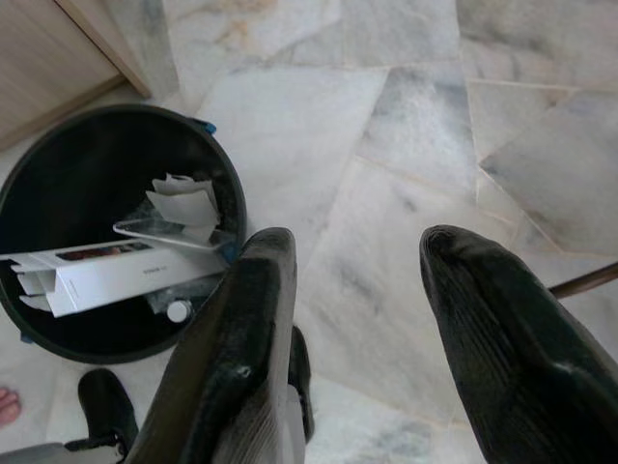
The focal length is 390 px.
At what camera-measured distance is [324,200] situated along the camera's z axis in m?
0.72

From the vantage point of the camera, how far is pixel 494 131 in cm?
74.0

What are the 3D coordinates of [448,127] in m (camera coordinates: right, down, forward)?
(0.268, -0.190, 0.743)

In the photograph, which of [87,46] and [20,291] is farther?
[87,46]

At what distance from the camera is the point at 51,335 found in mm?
429

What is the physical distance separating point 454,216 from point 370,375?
32.1 cm

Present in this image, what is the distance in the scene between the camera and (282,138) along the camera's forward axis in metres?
0.74

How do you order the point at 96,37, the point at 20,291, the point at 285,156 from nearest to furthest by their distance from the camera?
the point at 20,291
the point at 96,37
the point at 285,156

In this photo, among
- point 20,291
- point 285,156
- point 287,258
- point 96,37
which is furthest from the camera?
point 285,156

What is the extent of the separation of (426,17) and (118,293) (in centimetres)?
73.6

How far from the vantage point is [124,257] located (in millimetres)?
514

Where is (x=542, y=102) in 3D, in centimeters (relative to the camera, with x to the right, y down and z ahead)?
(44.7, -23.6, 74.3)

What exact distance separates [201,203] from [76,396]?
1.328 feet

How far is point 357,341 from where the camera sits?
67.7cm

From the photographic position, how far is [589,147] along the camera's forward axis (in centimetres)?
73.2

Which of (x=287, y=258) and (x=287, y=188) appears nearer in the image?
(x=287, y=258)

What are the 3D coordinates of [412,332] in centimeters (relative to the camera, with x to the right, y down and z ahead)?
(18.4, 18.1, 68.4)

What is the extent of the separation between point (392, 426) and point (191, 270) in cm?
42.1

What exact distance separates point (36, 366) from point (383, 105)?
78.1 cm

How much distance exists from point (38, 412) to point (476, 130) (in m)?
0.93

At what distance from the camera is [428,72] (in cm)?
75.7

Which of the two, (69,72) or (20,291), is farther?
(69,72)

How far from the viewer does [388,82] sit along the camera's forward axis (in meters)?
0.76
